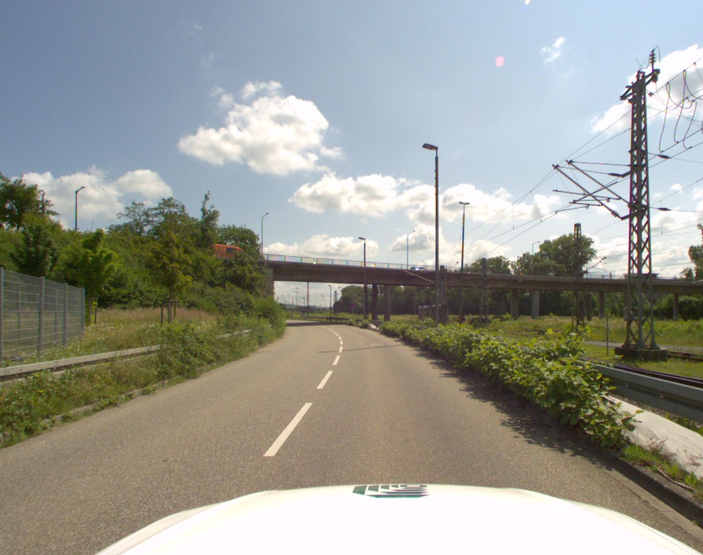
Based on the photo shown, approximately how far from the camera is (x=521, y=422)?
6001mm

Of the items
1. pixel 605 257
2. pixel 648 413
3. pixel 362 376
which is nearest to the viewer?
pixel 648 413

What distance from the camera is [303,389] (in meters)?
9.28

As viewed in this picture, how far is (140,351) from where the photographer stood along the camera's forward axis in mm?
10259

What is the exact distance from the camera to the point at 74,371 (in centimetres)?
751

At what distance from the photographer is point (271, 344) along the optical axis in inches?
946

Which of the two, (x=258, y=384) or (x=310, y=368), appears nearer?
(x=258, y=384)

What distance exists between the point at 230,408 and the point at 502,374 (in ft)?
15.4

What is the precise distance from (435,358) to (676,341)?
1899 centimetres

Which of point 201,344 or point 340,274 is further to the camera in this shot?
point 340,274

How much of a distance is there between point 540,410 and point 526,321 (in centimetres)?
6023

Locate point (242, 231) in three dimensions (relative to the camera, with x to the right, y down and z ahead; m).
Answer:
(-17.52, -7.21, 76.18)

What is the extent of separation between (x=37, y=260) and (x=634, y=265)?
3029cm

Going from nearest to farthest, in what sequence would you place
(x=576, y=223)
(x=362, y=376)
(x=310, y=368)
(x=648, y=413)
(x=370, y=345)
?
(x=648, y=413), (x=362, y=376), (x=310, y=368), (x=370, y=345), (x=576, y=223)

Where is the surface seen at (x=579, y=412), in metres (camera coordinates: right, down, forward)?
(2.67, 1.56, 5.03)

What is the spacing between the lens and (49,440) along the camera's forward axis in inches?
231

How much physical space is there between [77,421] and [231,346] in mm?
9976

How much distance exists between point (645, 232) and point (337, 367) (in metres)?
12.9

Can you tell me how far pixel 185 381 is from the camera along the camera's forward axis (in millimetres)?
10997

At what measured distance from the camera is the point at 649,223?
16.5 metres

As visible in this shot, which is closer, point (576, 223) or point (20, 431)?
point (20, 431)

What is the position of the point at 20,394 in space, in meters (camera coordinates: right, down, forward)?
(-4.52, 1.61, 6.49)

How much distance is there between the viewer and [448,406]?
23.2 ft
